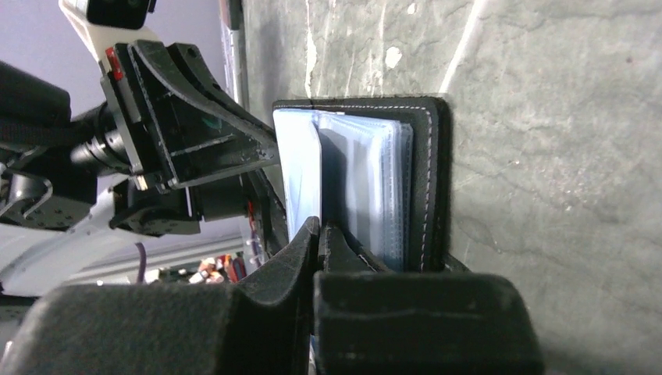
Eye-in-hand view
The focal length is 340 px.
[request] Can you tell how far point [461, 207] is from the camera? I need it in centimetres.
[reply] 8.6 centimetres
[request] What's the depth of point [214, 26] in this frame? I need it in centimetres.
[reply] 60.4 centimetres
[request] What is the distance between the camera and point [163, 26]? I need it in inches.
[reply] 22.7 inches
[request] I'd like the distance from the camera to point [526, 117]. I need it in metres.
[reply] 0.065 metres
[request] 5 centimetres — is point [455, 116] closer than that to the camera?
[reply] nope
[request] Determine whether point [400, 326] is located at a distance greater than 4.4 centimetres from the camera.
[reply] nope
